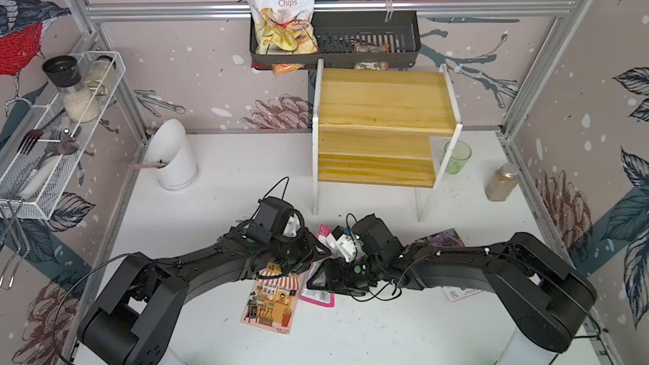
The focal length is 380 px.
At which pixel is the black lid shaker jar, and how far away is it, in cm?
(79, 100), 79.3 cm
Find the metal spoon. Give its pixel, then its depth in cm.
(68, 146), 71.9 cm
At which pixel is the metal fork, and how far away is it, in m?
(31, 139), 0.717 m
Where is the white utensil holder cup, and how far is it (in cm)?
(167, 142), 106.0 cm
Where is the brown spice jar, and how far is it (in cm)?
(502, 182), 99.9 cm
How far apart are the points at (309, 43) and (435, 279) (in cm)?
57.8
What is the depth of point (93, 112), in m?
0.817
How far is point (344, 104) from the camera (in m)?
0.822
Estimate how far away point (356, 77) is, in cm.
90.4
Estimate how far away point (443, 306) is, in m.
0.875
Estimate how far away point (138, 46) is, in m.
1.060
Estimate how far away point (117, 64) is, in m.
0.937
